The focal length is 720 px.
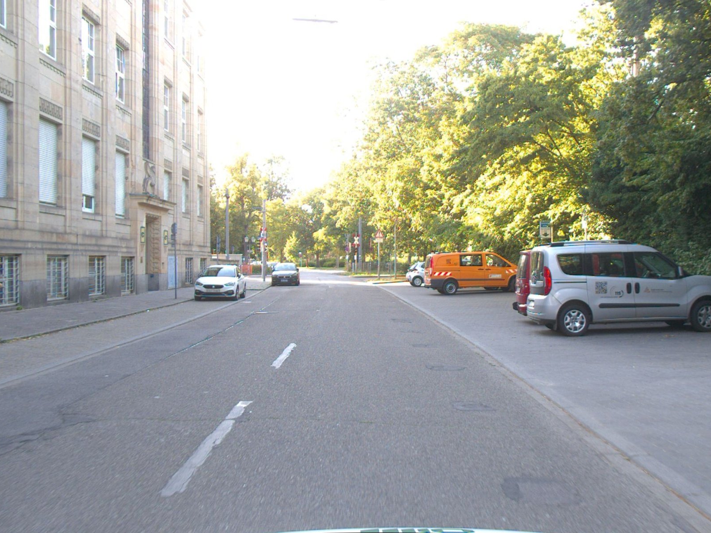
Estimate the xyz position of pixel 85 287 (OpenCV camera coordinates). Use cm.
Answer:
(-943, 68, 2547)

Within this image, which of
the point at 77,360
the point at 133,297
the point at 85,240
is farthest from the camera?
the point at 133,297

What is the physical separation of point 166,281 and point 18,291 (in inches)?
556

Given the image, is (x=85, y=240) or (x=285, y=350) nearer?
(x=285, y=350)

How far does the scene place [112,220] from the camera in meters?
28.4

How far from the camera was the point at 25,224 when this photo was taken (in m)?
21.4

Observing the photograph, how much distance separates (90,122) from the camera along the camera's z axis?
2661 centimetres

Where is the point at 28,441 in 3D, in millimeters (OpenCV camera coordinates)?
(-2899, 1481, 6482)

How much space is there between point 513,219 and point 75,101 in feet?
70.1

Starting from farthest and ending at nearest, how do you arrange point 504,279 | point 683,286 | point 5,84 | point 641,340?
point 504,279 > point 5,84 > point 683,286 > point 641,340

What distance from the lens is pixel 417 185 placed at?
4786 centimetres

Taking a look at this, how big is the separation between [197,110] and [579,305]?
31.9 m

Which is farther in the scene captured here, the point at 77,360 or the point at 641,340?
the point at 641,340

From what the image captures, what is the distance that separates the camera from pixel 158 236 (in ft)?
113

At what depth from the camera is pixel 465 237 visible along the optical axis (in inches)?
1685

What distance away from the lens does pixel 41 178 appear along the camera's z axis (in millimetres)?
22874

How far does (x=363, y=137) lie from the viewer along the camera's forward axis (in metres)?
56.5

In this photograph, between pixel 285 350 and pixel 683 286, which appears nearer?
pixel 285 350

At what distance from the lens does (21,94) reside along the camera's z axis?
69.8 ft

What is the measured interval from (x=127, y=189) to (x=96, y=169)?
3.30 m

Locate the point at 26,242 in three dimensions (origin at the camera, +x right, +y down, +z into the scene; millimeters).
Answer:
(-9611, -659, 21308)

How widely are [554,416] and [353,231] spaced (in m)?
67.6

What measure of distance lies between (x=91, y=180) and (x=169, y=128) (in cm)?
1091
